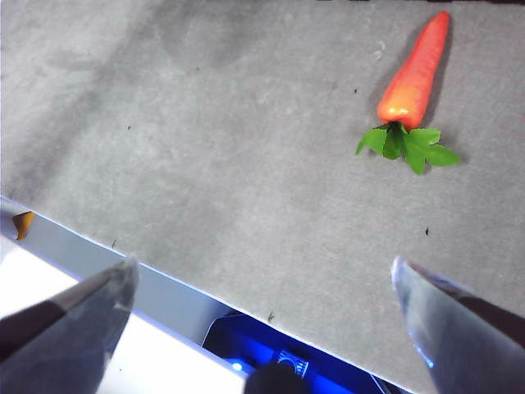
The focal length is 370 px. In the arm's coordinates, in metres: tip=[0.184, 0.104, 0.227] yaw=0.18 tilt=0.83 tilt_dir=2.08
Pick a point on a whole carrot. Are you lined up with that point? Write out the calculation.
Whole carrot: at (402, 107)
Where the gripper would land if it went straight down: (349, 319)
Error right in the picture ≈ 0.066 m
Error up in the picture ≈ 0.175 m
Picture right, in the arm's axes = (cos(yaw), sin(yaw)) = (cos(0.18), sin(0.18)) = (0.984, 0.179)
Picture up, in the arm's axes = (-sin(yaw), cos(yaw)) = (-0.179, 0.984)
Move = error right × picture right + error up × picture up = 0.066 × (0.984, 0.179) + 0.175 × (-0.179, 0.984) = (0.034, 0.184) m
Target = tip + move = (0.184, 0.104) + (0.034, 0.184) = (0.218, 0.288) m
Length of the move = √(0.034² + 0.184²) = 0.187 m
Lined up (within 0.02 m)? 0.187 ≥ 0.02, so no
